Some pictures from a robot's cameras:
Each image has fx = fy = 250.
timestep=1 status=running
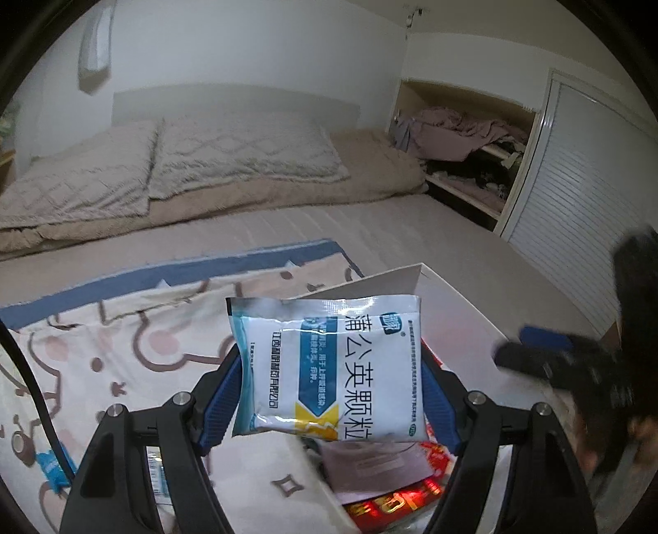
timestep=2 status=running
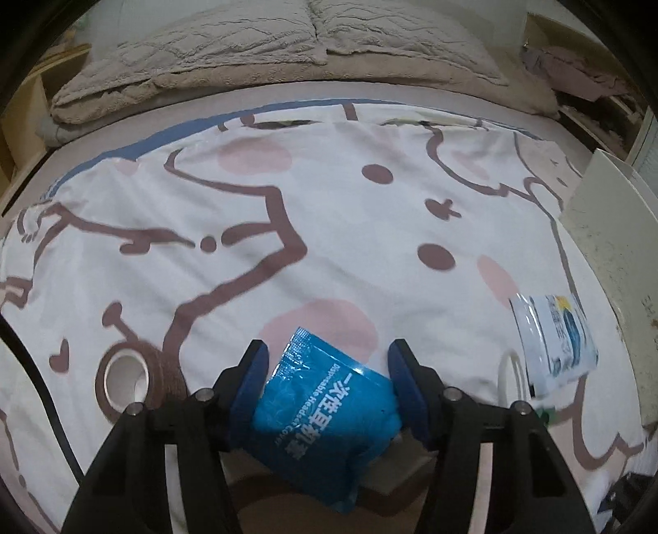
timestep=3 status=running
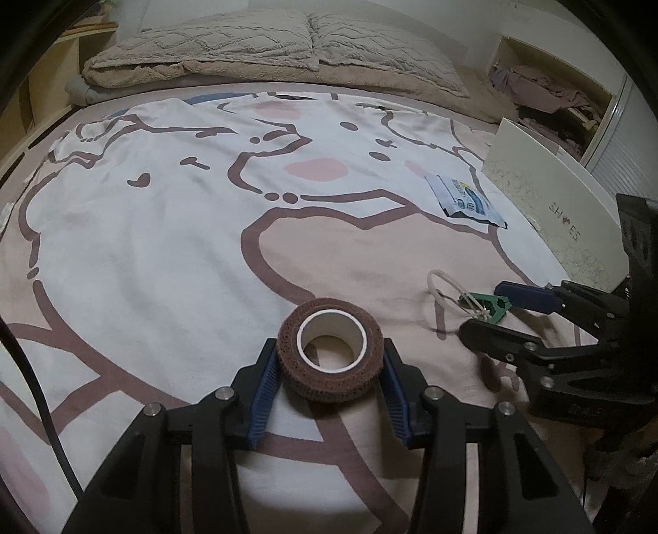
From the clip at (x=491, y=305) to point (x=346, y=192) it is 15 cm.
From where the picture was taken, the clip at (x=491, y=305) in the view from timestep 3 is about 15 cm away.
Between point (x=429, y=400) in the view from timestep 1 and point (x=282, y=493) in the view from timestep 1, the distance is 22 cm.
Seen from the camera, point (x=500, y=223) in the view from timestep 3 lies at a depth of 23 cm.
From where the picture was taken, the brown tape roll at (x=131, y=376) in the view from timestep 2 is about 9 cm away.
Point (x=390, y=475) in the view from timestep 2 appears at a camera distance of 8 cm.
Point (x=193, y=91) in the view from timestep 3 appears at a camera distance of 41 cm.
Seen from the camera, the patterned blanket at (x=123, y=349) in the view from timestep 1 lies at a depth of 26 cm.
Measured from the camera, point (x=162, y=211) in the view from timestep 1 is 56 cm away.
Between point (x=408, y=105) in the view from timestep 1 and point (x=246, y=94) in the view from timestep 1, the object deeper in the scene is point (x=408, y=105) in the view from timestep 1.
